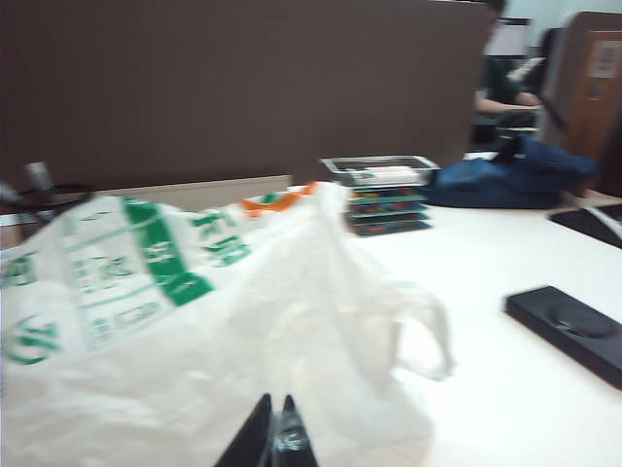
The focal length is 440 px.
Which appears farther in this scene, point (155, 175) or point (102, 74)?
point (155, 175)

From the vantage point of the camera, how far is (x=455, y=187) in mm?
784

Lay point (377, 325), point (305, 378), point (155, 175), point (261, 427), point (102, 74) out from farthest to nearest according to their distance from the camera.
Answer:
point (155, 175)
point (102, 74)
point (305, 378)
point (377, 325)
point (261, 427)

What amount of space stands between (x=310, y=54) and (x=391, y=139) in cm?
23.2

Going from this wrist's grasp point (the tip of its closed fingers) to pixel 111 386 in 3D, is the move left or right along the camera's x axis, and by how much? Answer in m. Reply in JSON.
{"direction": "left", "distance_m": 0.086}

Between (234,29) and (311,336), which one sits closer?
(311,336)

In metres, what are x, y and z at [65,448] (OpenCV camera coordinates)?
(-0.107, 0.090, 0.187)

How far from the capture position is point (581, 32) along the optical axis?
0.842m

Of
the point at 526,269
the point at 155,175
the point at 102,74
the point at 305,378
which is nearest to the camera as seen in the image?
the point at 305,378

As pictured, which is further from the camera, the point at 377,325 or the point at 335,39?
the point at 335,39

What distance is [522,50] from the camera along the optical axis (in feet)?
15.900

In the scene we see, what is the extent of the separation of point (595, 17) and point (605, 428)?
797 mm

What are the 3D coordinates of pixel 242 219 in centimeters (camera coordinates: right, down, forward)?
(-5.4, -1.1, 31.2)

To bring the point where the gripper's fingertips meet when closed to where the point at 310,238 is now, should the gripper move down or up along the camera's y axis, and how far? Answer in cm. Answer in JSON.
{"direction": "up", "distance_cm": 3.5}

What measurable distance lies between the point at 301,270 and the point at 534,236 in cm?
51.0

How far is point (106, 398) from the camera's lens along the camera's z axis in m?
0.199

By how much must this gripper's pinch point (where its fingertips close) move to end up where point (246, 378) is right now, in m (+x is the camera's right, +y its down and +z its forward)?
(-0.029, 0.037, 0.135)

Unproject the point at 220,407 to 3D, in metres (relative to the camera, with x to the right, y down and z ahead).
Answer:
(-0.047, 0.082, 0.210)

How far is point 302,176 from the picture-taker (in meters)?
0.829

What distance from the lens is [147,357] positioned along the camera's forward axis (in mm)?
212

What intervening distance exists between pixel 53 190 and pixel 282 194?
1.289 ft

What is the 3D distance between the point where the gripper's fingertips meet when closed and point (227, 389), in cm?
13.2

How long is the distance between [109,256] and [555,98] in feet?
3.027

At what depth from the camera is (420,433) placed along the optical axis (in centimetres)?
30.5

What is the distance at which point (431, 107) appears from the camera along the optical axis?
0.872 meters

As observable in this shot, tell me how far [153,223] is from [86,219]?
0.046 metres

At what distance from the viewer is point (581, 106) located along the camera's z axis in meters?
0.817
